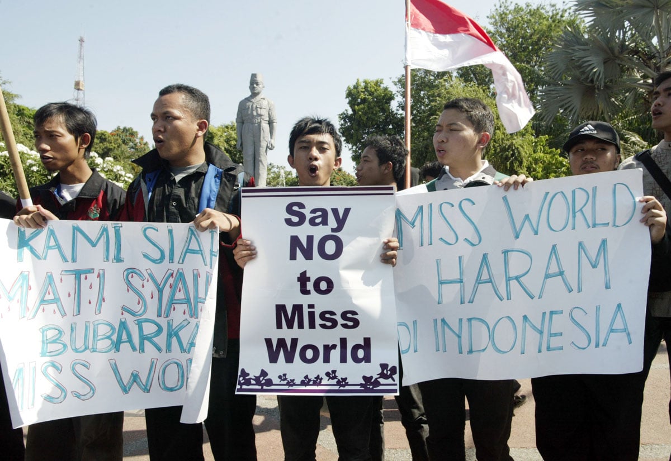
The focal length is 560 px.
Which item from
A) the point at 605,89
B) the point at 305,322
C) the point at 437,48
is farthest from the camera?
the point at 605,89

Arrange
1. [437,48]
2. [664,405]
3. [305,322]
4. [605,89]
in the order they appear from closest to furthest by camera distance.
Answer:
1. [305,322]
2. [664,405]
3. [437,48]
4. [605,89]

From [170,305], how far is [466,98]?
68.3 inches

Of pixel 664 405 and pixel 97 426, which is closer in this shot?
pixel 97 426

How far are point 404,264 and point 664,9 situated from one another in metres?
12.4

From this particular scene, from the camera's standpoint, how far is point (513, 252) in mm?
2490

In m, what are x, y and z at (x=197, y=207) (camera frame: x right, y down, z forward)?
(-0.62, -0.11, 2.54)

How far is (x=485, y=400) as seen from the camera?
2.48 m

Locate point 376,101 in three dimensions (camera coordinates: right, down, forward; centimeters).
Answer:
(247, -787, 3412)

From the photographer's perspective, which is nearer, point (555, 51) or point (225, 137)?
point (555, 51)

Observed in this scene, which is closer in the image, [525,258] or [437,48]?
[525,258]

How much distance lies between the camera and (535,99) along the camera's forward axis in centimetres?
3156

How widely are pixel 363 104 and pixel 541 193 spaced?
3265cm

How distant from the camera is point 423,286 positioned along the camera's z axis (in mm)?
2518

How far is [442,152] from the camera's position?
8.95 feet

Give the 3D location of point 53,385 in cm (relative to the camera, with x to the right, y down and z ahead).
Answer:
(-121, 67, 240)

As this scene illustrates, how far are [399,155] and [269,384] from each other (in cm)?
205

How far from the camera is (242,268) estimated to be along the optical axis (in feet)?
8.33

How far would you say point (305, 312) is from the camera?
2395 millimetres

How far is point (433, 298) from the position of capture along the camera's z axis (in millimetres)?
2512

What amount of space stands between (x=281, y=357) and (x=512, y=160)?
13.7 metres

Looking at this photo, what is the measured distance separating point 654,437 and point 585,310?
63.0 inches

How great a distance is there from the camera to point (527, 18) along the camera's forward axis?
111 ft
